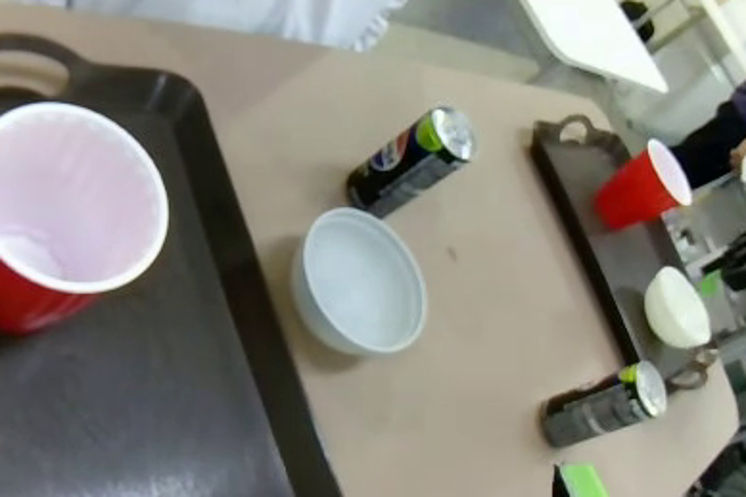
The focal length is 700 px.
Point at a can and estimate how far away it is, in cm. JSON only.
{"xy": [438, 144], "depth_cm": 52.7}
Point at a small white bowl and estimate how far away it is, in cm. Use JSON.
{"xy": [357, 279], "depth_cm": 54.8}
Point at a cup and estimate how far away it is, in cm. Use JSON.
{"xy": [68, 196], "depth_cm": 36.9}
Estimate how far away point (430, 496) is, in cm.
50.6
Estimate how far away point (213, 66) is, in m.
0.573
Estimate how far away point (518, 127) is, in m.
0.883
